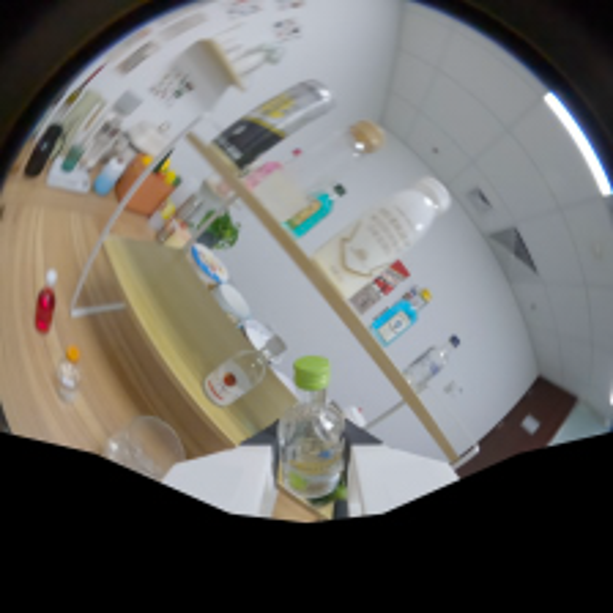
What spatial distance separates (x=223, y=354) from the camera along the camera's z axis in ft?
1.004

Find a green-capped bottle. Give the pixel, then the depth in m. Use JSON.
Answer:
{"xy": [313, 439], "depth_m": 0.098}

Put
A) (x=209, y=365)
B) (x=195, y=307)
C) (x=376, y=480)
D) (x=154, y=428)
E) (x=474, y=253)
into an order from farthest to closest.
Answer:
(x=474, y=253), (x=195, y=307), (x=209, y=365), (x=154, y=428), (x=376, y=480)

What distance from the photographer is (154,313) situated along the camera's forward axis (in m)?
0.234

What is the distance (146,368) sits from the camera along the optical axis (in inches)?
13.38

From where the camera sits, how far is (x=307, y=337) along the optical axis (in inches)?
80.85

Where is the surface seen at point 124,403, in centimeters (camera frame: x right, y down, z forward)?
(-26.8, 14.1, 25.2)

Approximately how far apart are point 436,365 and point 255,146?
349mm

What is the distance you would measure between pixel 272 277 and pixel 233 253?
1.399 feet

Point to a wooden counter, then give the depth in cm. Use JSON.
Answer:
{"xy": [165, 316], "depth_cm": 25.0}

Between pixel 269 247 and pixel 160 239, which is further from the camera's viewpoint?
pixel 269 247

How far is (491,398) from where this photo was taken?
1.923 m

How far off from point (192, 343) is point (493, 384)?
285.5cm

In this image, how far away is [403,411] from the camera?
2032 mm

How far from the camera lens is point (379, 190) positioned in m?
1.868

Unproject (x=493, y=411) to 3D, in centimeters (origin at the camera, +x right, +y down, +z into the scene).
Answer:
(220.3, 122.1, 193.2)

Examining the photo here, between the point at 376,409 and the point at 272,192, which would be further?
the point at 376,409

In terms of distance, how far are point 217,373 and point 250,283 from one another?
1.899 m

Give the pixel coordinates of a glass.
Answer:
[140,444]

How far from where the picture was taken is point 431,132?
135.6cm
